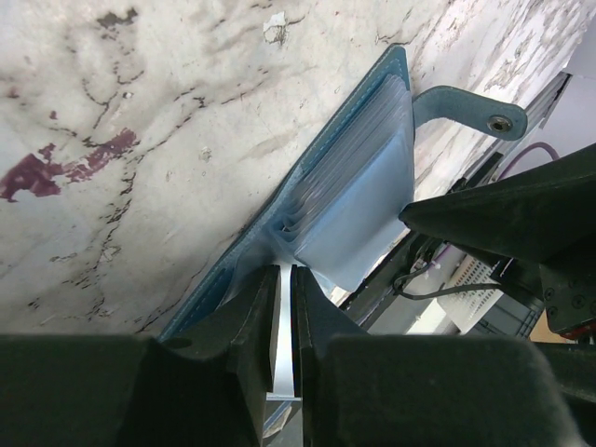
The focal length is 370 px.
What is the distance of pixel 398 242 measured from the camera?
318 millimetres

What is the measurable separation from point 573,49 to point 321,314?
22.00 inches

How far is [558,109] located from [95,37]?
0.682 metres

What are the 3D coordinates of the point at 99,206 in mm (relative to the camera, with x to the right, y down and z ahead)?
(-43, -5, 78)

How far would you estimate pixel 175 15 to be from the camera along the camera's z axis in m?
0.068

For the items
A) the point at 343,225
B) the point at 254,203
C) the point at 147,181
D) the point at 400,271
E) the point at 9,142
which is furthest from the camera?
the point at 400,271

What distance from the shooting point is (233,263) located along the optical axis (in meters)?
0.128

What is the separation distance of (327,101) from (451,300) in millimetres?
941

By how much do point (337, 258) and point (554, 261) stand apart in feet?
0.362

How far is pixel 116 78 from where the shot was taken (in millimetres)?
66

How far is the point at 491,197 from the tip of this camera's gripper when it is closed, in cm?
9.5

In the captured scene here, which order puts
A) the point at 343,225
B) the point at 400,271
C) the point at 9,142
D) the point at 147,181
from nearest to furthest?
the point at 9,142
the point at 147,181
the point at 343,225
the point at 400,271

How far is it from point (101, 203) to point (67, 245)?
0.011 m

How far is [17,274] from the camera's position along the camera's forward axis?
0.236 feet

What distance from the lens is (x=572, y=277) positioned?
0.166 meters

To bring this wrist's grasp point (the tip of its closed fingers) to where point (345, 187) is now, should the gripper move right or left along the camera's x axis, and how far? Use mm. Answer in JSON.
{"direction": "right", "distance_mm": 23}

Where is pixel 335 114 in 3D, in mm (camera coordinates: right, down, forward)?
(12, -40, 128)

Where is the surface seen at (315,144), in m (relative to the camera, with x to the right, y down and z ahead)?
(0.005, -0.029, 0.129)

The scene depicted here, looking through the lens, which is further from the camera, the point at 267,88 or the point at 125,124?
the point at 267,88

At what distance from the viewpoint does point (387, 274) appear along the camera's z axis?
13.78 inches

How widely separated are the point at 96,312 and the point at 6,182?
1.72 inches

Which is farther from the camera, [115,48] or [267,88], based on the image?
[267,88]

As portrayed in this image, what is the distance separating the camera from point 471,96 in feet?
0.559

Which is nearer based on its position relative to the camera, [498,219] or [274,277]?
[274,277]

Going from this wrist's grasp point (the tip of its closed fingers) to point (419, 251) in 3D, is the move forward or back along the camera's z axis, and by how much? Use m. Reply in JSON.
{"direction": "forward", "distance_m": 0.221}

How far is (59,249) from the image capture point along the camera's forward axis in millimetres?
76

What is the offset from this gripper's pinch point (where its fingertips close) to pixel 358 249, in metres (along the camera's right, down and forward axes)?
(0.035, -0.009, 0.027)
